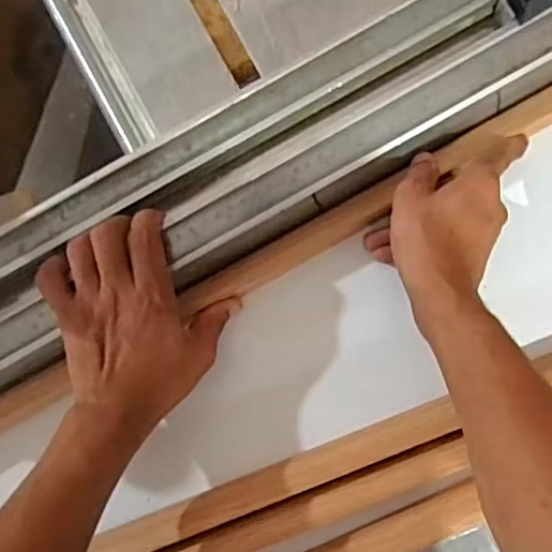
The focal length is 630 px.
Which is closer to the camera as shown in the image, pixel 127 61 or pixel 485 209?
pixel 485 209

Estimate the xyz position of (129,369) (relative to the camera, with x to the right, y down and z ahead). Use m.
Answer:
(-0.095, 0.063, 0.415)

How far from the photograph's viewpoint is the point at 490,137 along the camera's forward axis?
1.523ft

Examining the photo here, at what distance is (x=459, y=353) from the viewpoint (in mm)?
356

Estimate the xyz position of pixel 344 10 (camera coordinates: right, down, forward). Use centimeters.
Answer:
(5.6, -20.4, 52.7)

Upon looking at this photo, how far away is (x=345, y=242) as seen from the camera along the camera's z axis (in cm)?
47.6

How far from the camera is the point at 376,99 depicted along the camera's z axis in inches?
17.42

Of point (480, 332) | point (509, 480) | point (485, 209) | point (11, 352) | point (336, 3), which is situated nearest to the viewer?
point (509, 480)

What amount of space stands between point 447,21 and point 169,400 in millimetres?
317

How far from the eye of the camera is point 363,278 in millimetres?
476

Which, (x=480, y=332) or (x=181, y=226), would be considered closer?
(x=480, y=332)

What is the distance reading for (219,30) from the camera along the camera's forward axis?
1.776 ft

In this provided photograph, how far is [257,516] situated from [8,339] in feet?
0.699

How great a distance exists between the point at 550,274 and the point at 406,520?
0.684 ft

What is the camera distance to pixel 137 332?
0.416 m

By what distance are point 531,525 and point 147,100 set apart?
1.391 ft

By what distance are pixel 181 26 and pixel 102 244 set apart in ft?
0.730

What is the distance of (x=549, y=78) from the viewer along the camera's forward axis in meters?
0.465

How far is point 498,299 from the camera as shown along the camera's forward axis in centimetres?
45.7

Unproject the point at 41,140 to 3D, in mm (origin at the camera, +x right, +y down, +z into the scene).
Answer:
(-462, -258, 1351)

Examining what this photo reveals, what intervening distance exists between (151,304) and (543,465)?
25.6cm

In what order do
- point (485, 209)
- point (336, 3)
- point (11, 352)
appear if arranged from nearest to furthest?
1. point (485, 209)
2. point (11, 352)
3. point (336, 3)

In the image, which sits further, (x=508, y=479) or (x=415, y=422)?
(x=415, y=422)
